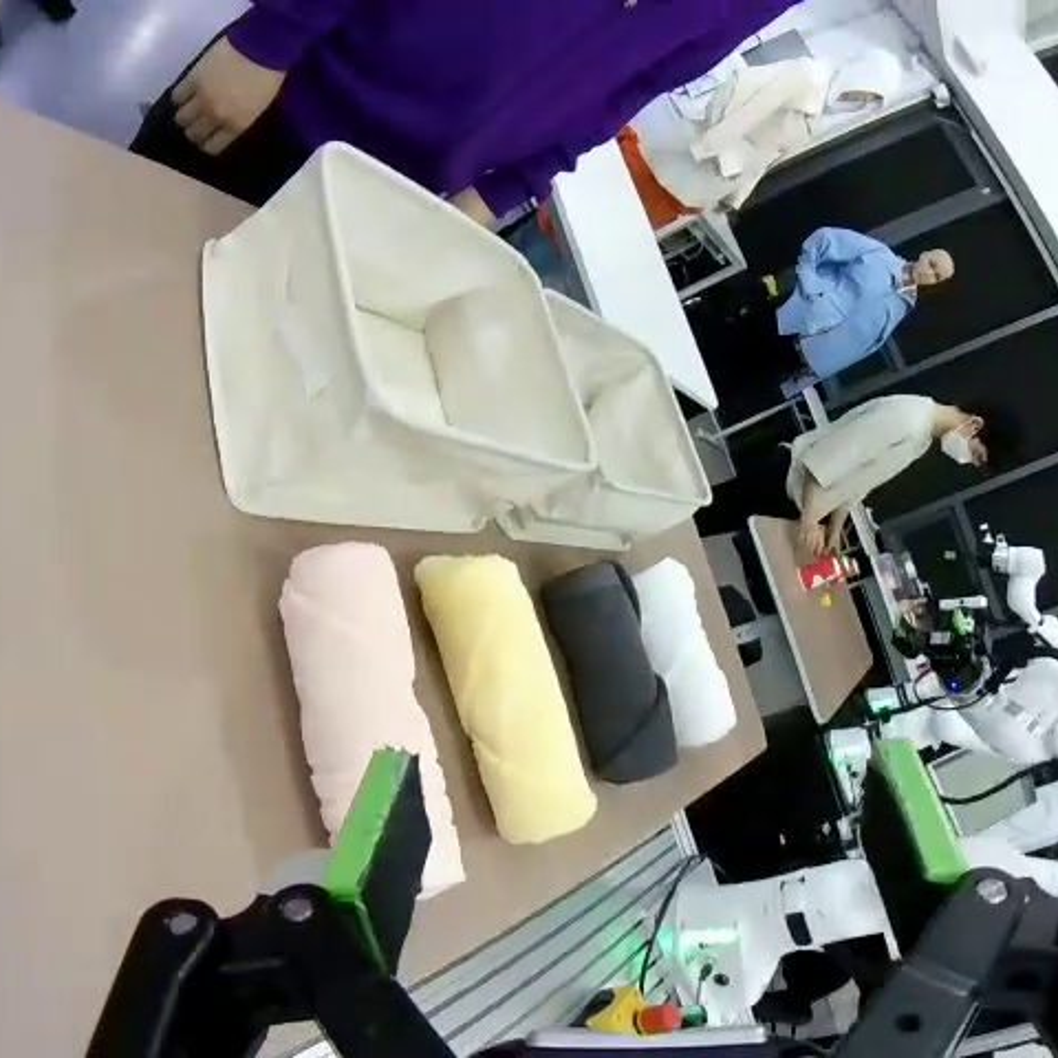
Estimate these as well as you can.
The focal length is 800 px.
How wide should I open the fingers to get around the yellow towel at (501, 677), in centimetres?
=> 7.7 centimetres
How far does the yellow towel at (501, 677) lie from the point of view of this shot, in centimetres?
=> 56.4 centimetres
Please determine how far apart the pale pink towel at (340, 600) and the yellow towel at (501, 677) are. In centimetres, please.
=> 15.6 centimetres
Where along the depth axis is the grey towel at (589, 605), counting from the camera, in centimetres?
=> 72.9 centimetres
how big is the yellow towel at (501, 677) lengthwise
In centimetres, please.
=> 21.3 centimetres
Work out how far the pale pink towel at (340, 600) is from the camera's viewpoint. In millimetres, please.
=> 443 millimetres
